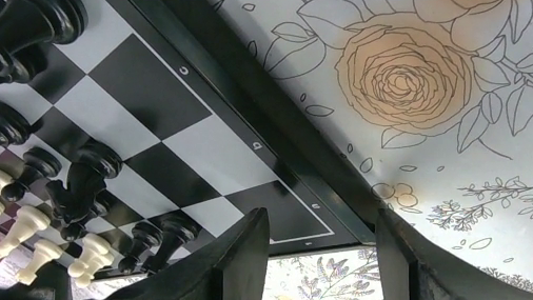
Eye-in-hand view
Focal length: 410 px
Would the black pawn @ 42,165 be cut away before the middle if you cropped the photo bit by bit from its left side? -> yes
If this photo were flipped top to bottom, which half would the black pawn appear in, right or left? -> left
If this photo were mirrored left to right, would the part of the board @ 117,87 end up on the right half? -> yes
